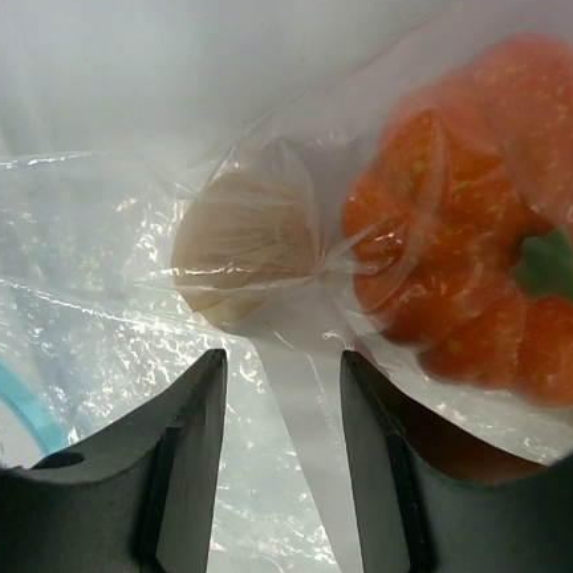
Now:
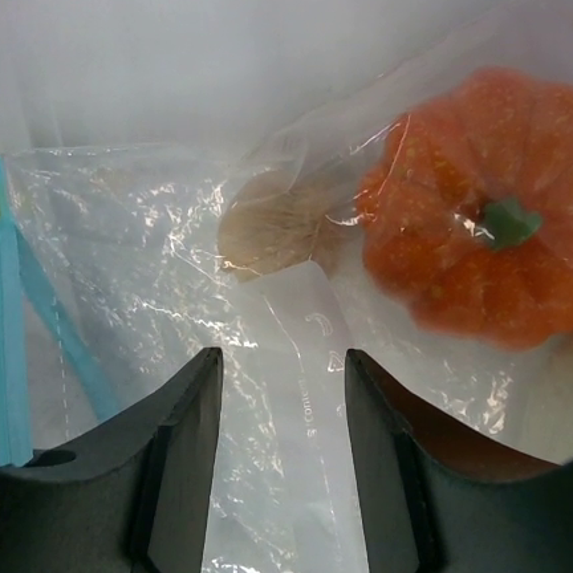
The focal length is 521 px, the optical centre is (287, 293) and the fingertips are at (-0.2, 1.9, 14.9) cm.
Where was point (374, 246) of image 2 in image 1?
[371, 286]
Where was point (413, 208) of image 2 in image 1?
[423, 242]
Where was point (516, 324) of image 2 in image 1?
[556, 381]
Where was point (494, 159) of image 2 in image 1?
[537, 178]
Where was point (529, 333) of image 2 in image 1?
out of view
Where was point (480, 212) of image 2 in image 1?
[516, 250]
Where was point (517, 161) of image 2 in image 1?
[570, 180]
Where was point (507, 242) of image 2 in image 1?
[551, 288]
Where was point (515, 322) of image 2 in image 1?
[555, 379]
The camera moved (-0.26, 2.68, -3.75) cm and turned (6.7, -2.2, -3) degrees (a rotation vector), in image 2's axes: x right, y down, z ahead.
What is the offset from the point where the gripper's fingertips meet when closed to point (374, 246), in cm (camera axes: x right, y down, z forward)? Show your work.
Match in image 1: (371, 286)
Lens distortion: small
Corrected for the turn = (371, 286) rotated by (-6.7, 2.2, 3) degrees = (391, 352)
Parallax in y = 352 - 246 = 106 px
Pixels from centre = 352 - 293 = 59 px
Depth = (focal length × move down - pixels from centre × move ahead) / parallax = (521 × 2.68 - 59 × (-3.75)) / 106 = (1396.28 - (-221.25)) / 106 = 1617.53 / 106 = 15.3 cm
Right of the camera = (x - centre x) × depth / focal length = (374 - 287) × 15.3 / 521 = 2.6 cm
Down from the camera = (y - centre y) × depth / focal length = (246 - 293) × 15.3 / 521 = -1.4 cm
From the fingertips = (right, down, depth) - fingertips = (2.6, -1.4, 15.3) - (-0.2, 1.9, 14.9) = (2.8, -3.3, 0.4) cm
Is that point where the fingertips would close? no
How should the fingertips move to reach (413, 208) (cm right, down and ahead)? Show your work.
Match in image 1: (423, 242)
Lens distortion: small
Corrected for the turn = (423, 242) rotated by (-6.7, 2.2, 3) degrees = (445, 311)
Parallax in y = 311 - 208 = 103 px
Pixels from centre = 311 - 293 = 18 px
Depth = (focal length × move down - pixels from centre × move ahead) / parallax = (521 × 2.68 - 18 × (-3.75)) / 103 = (1396.28 - (-67.5)) / 103 = 1463.78 / 103 = 14.2 cm
Right of the camera = (x - centre x) × depth / focal length = (413 - 287) × 14.2 / 521 = 3.4 cm
Down from the camera = (y - centre y) × depth / focal length = (208 - 293) × 14.2 / 521 = -2.3 cm
From the fingertips = (right, down, depth) - fingertips = (3.4, -2.3, 14.2) - (-0.2, 1.9, 14.9) = (3.6, -4.2, -0.7) cm
Is that point where the fingertips would close? no
